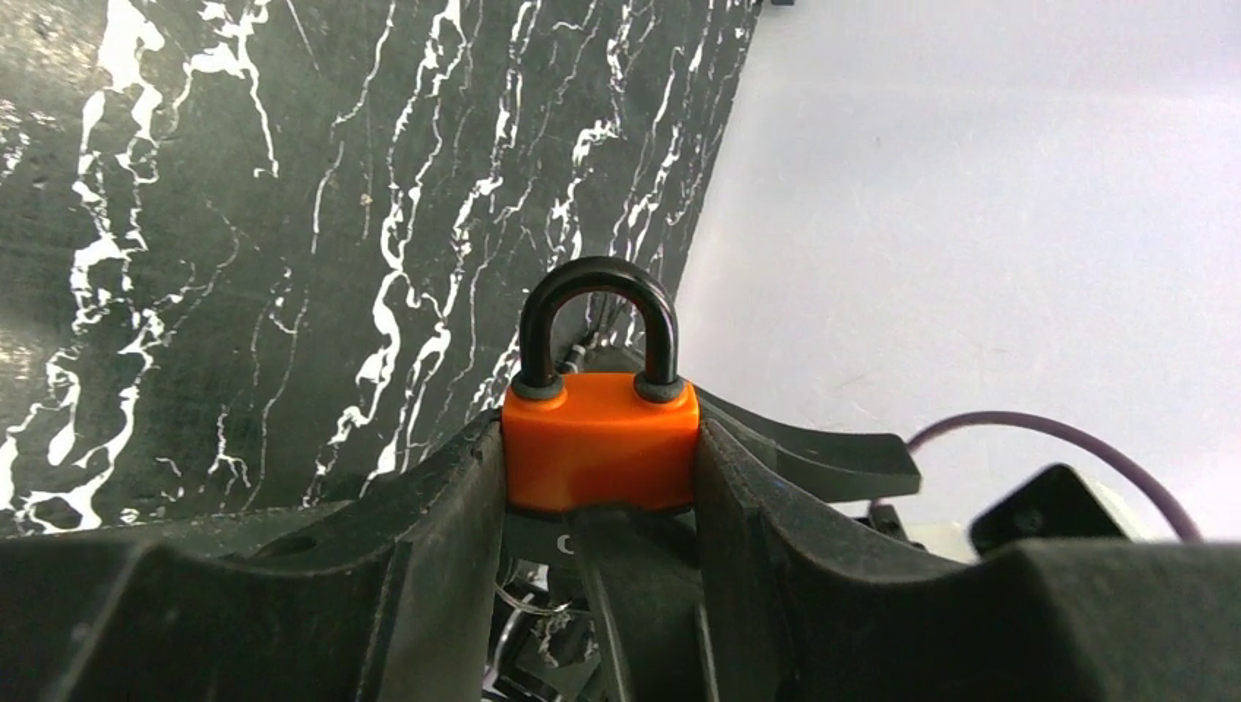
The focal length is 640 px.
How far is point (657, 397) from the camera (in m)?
0.13
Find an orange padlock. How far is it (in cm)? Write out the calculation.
Position in the image: (600, 427)
Endpoints: (593, 257), (604, 501)
Size in the image = sqrt((604 - 593)^2 + (501 - 257)^2) = 244 px
Physical size ≈ 5.2 cm
Distance from the camera = focal length * physical size / size in the image = 640 * 5.2 / 244 = 13.6 cm
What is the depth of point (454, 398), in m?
0.41
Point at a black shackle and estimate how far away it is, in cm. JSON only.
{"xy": [596, 274], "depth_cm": 12.4}
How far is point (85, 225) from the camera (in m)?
0.22
